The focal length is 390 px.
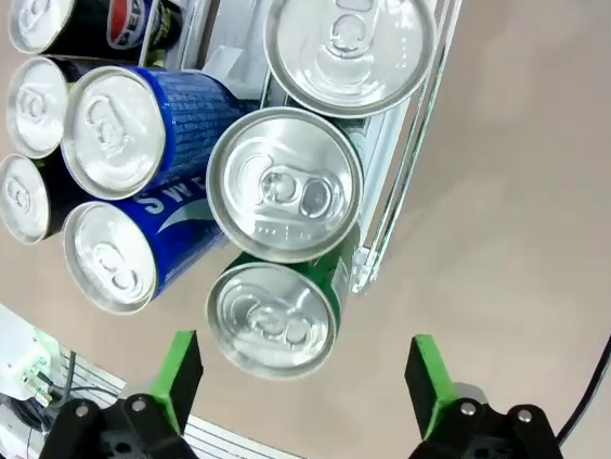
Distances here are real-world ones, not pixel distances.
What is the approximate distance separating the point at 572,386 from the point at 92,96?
404mm

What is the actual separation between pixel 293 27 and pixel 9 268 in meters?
0.451

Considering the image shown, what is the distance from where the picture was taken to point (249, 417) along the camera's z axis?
35.6cm

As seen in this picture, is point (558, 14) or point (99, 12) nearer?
point (99, 12)

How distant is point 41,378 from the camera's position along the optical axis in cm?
57.3

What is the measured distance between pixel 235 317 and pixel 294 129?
2.92 inches

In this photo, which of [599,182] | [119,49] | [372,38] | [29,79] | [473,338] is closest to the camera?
[372,38]

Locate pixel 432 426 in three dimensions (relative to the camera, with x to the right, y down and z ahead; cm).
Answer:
(3.6, 5.5, 9.7)

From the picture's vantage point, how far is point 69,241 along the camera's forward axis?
153 millimetres

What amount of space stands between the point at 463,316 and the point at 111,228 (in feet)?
0.807

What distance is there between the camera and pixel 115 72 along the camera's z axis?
0.417 ft

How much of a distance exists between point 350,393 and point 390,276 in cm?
11.8

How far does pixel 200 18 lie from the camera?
24.2cm

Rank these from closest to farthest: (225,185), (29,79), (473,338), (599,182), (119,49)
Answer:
(225,185) < (29,79) < (119,49) < (599,182) < (473,338)

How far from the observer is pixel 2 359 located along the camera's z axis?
1.639 ft

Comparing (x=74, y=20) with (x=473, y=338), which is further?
(x=473, y=338)

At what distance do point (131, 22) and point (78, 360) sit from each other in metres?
0.612

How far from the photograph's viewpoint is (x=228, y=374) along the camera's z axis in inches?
13.50

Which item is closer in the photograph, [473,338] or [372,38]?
[372,38]

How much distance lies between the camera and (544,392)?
0.283 metres

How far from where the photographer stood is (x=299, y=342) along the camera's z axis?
14.7cm

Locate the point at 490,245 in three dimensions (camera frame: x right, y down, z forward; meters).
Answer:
(0.130, 0.011, 0.256)

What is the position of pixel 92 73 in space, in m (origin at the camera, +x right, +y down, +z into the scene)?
(-0.080, -0.059, 0.126)
